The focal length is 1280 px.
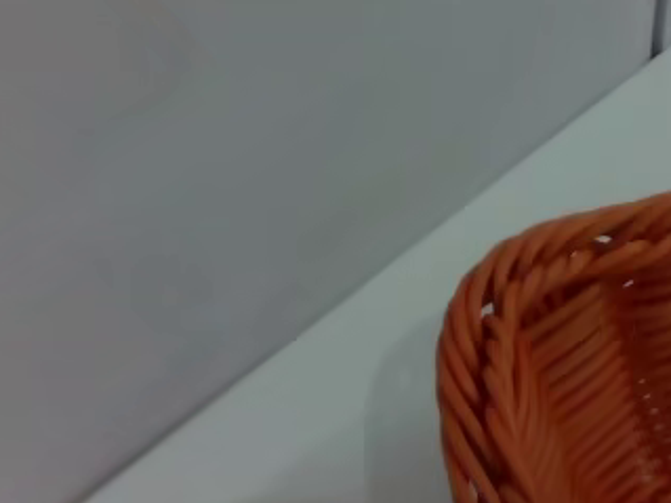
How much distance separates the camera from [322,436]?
36.3 cm

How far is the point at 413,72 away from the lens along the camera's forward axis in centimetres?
32.7

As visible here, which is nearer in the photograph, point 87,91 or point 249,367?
point 87,91

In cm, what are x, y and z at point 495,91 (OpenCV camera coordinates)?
(4.6, -4.6, 36.4)

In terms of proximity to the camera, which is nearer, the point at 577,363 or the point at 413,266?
the point at 577,363

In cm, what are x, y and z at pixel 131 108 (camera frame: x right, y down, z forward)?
(-4.2, -2.9, 26.0)

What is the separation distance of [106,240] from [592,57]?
17.4 cm

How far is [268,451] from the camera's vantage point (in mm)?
364

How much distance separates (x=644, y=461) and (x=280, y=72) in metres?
0.130

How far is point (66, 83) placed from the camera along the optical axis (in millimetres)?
241

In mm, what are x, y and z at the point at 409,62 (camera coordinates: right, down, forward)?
(19, -48, 322)

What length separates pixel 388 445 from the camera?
0.359 m

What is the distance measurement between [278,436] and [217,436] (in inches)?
0.69

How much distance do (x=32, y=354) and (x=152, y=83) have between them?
0.260ft

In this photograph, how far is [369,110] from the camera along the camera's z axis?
325 mm

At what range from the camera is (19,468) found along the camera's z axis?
33.3cm

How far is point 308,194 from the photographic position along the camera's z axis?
0.333 metres

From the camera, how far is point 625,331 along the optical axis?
29.5 centimetres

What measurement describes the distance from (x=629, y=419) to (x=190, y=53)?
0.449 ft

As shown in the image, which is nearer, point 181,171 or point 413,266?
point 181,171
